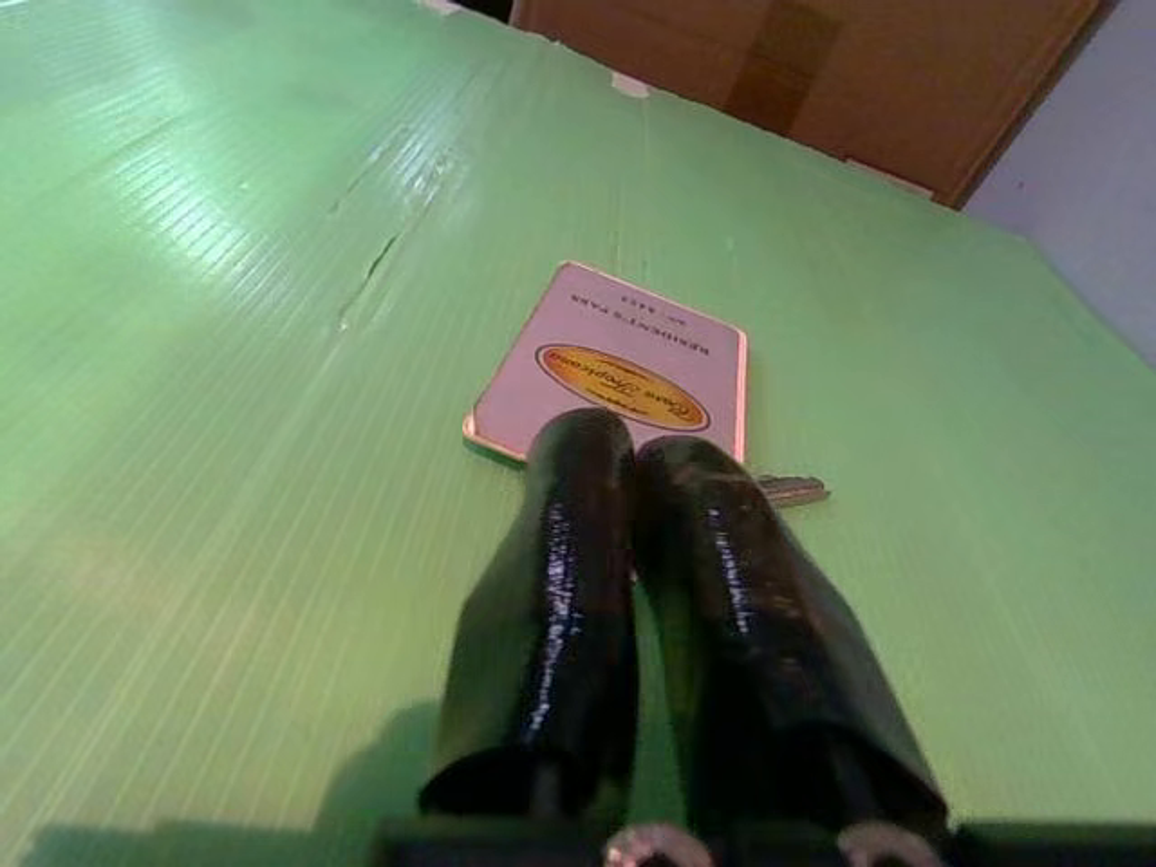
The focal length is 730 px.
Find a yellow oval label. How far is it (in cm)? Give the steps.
Pixel: (600, 378)
Opposite edges: (539, 348), (707, 425)
Size in pixels = √((707 - 539)² + (425 - 348)²) = 185 px
Real size ≈ 4.3 cm
Depth = focal length · real size / size in pixels = 730 · 4.3 / 185 = 17.0 cm
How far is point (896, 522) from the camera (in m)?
0.180
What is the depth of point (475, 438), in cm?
13.9
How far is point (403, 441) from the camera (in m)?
0.138
